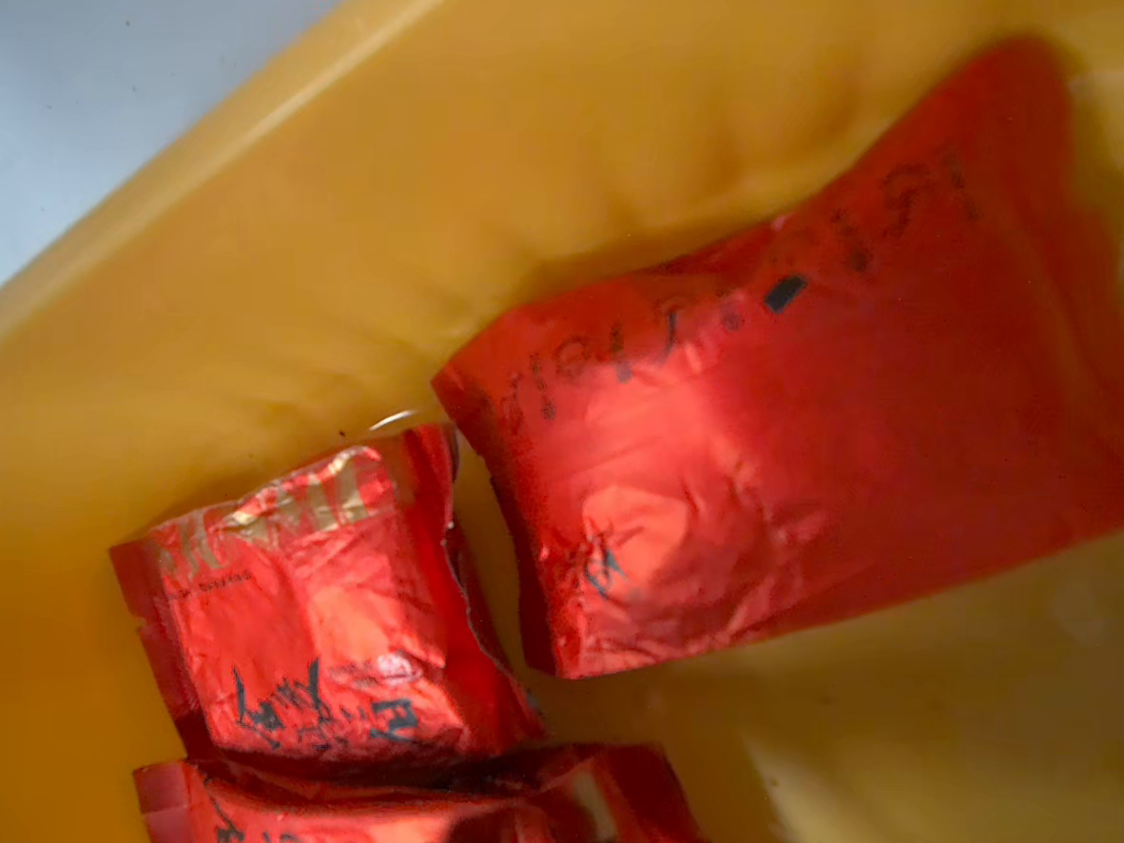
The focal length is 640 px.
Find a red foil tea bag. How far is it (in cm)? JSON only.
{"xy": [303, 600], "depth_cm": 10.6}
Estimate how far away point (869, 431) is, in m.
0.076
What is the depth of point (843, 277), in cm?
7.5
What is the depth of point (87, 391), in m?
0.099
